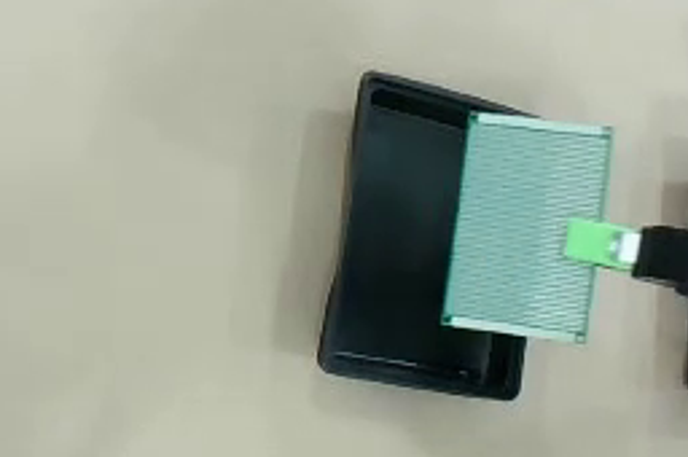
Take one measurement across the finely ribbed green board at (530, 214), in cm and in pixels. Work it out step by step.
Actual size ≈ 11.9 cm
Opposite edges: (513, 335), (543, 122)
Apparent size = sqrt((543 - 513)^2 + (335 - 122)^2) = 215 px
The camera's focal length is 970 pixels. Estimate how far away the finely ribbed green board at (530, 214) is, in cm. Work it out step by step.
Distance from the camera = focal length * actual size / apparent size = 970 * 11.9 / 215 = 53.7 cm
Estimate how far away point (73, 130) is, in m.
0.548
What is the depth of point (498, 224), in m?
0.532
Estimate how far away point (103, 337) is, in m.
0.558
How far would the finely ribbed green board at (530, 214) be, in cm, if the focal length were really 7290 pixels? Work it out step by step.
Distance from the camera = focal length * actual size / apparent size = 7290 * 11.9 / 215 = 403.5 cm
